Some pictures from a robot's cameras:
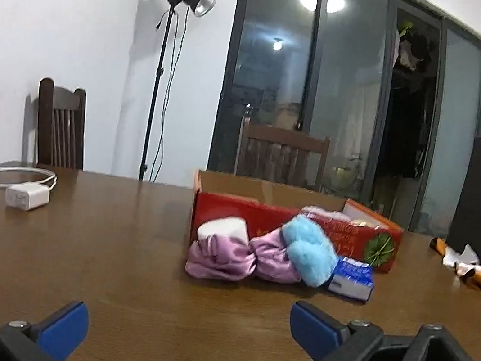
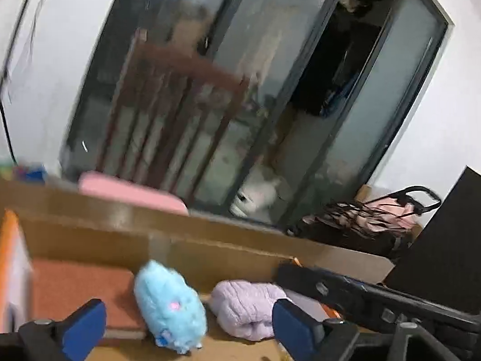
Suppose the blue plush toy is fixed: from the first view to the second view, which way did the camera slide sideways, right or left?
right
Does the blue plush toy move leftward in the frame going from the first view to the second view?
yes
